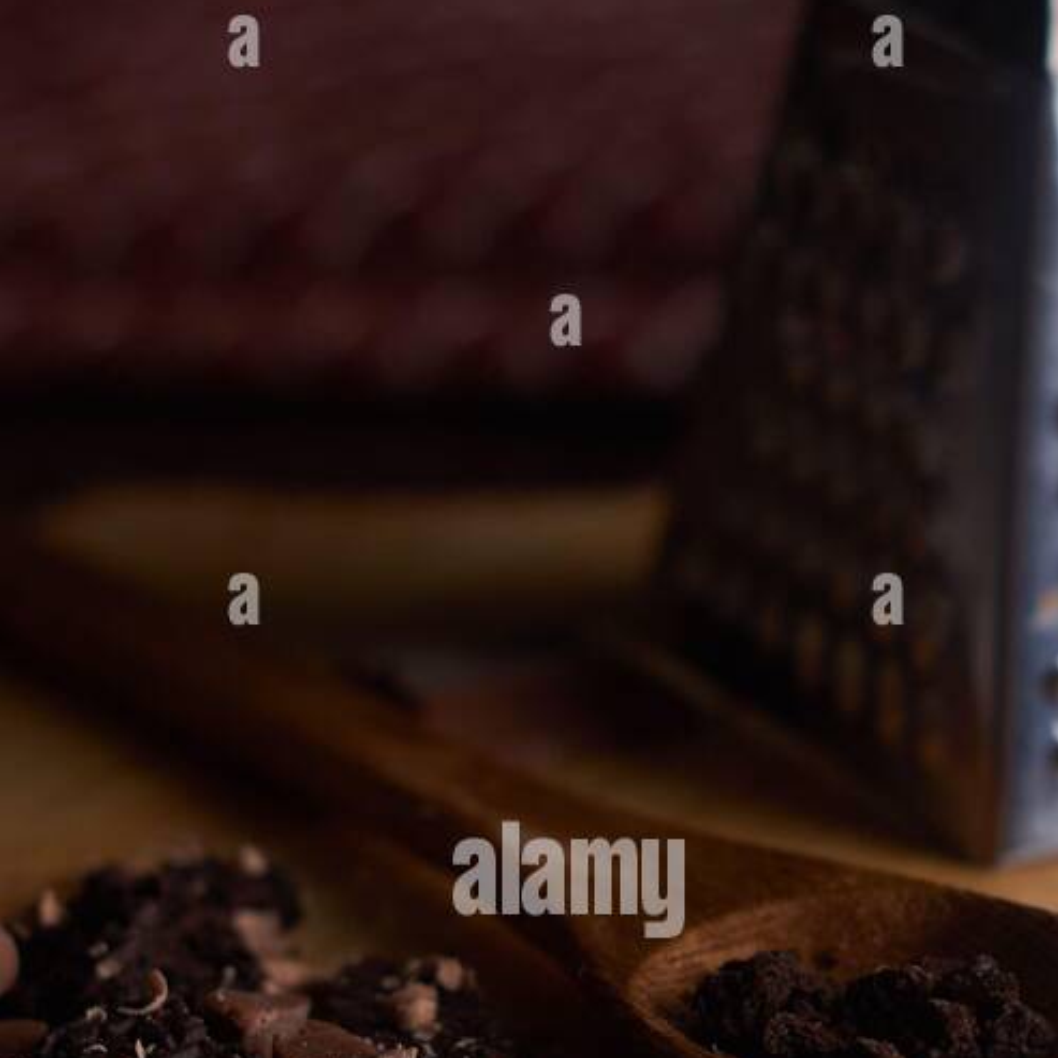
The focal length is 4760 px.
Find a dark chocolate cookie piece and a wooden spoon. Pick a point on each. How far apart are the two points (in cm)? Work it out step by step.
Dark chocolate cookie piece: pixel (151, 936), depth ≈ 46.4 cm
Wooden spoon: pixel (486, 790), depth ≈ 48.3 cm
Gap in the image plane ≈ 3.6 cm
Depth gap = 48.3 − 46.4 = 1.9 cm
Total distance = √(gap in the image plane² + depth gap²) = √(3.6² + 1.9²) = 4.1 cm
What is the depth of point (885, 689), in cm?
49.5
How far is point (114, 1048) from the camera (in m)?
0.433
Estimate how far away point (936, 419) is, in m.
0.483
